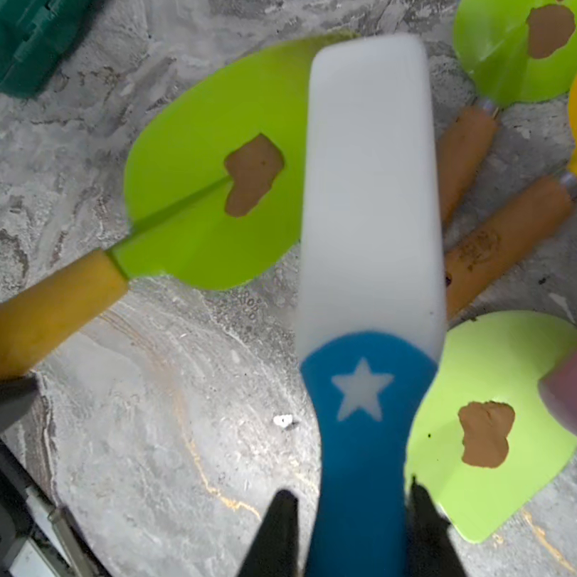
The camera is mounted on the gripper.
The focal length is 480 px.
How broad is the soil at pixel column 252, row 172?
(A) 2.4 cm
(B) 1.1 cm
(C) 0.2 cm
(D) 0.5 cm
(A) 2.4 cm
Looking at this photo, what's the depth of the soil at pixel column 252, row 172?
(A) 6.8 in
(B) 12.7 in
(A) 6.8 in
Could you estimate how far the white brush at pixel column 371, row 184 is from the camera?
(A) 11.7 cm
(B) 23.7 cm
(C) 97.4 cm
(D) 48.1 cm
(A) 11.7 cm
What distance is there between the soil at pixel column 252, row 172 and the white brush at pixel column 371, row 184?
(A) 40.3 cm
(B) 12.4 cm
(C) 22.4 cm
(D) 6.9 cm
(D) 6.9 cm
